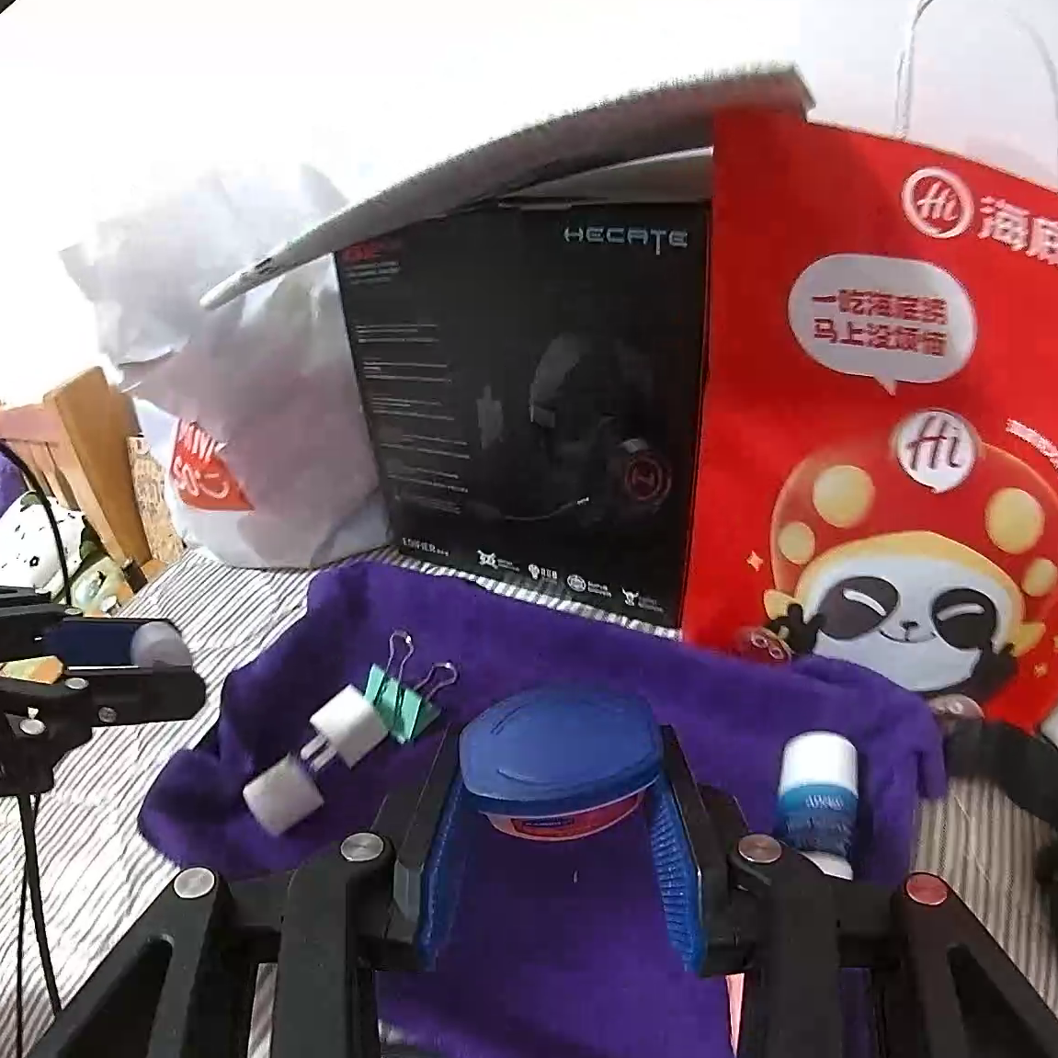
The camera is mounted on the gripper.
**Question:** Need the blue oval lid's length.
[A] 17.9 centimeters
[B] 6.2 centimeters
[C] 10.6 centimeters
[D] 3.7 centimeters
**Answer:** D

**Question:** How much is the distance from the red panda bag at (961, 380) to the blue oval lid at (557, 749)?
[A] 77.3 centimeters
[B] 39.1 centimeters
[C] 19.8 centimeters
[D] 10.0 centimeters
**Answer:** C

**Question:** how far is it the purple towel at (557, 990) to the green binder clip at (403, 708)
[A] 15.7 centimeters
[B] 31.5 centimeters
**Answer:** A

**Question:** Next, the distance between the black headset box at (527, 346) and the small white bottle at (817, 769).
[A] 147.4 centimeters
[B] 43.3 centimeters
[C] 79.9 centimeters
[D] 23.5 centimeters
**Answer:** D

